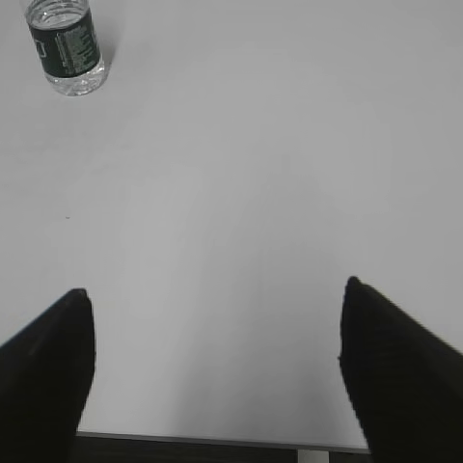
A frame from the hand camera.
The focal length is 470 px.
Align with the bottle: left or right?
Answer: left
